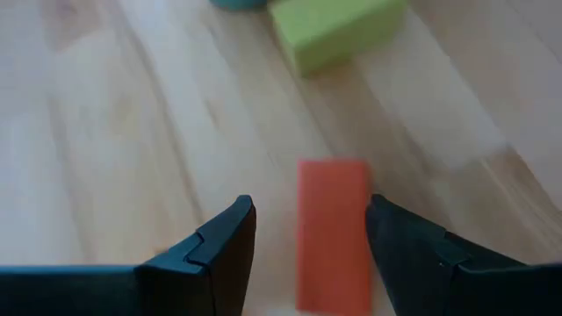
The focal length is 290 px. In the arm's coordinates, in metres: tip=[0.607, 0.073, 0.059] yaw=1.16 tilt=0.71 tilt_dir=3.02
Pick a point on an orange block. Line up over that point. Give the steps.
Orange block: pixel (333, 230)
Going straight down, the gripper lands at: (313, 213)
Gap right in the image ≈ 0.008 m
Gap up in the image ≈ -0.008 m
Image right, in the arm's axes = (cos(yaw), sin(yaw)) = (cos(1.16), sin(1.16)) = (0.399, 0.917)
Image up, in the arm's axes = (-sin(yaw), cos(yaw)) = (-0.917, 0.399)
Move = gap right · image right + gap up · image up = 0.008 · (0.399, 0.917) + (-0.008) · (-0.917, 0.399) = (0.011, 0.004) m
Goal = tip + move = (0.607, 0.073) + (0.011, 0.004) = (0.618, 0.077) m
Length of the move = √(0.011² + 0.004²) = 0.012 m
Lined up before the move (within 0.02 m)? 0.012 < 0.02, so yes
